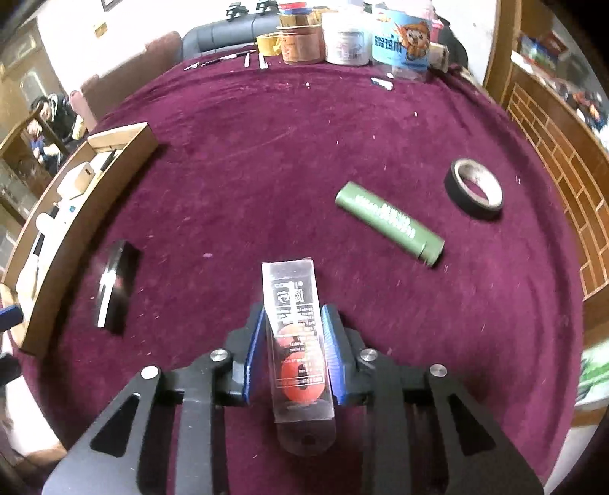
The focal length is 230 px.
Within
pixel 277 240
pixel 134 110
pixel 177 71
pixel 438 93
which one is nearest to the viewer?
pixel 277 240

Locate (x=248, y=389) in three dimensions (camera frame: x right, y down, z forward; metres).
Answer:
(-0.015, 0.046, 0.066)

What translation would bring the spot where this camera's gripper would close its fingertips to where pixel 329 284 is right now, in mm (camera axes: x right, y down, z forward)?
(21, -15, 12)

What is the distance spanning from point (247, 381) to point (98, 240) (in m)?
0.225

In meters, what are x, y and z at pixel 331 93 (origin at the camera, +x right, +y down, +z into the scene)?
(0.051, -0.210, 0.263)

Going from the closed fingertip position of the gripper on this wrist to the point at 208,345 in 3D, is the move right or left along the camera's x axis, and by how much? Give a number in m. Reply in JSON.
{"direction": "left", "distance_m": 0.053}

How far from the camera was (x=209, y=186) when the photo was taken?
194 millimetres

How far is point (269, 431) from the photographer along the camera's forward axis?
0.333ft

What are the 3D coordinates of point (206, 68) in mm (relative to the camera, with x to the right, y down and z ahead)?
(-211, -441, 416)

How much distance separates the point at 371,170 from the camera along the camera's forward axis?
18.4 centimetres

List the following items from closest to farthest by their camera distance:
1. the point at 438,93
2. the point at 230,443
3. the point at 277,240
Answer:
1. the point at 230,443
2. the point at 277,240
3. the point at 438,93

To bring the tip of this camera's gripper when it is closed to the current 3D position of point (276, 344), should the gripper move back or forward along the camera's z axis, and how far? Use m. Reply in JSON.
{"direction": "back", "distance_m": 0.023}

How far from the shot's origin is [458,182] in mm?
147

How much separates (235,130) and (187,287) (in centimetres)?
18.4

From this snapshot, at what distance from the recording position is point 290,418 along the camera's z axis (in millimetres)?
89

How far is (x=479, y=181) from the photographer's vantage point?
16.3 centimetres

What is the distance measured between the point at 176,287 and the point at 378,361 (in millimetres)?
137

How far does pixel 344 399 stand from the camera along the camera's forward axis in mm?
65

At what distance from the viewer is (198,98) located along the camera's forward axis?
1.023 feet

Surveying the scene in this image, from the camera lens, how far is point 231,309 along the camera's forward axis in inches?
5.47

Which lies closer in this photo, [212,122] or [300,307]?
[300,307]

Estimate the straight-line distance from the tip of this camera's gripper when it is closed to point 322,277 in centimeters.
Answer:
2.9

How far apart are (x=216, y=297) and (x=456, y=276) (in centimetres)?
16.2

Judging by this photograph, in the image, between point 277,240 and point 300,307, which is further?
point 277,240

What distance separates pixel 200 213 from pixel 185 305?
7.7 centimetres

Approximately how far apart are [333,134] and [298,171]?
0.065 meters
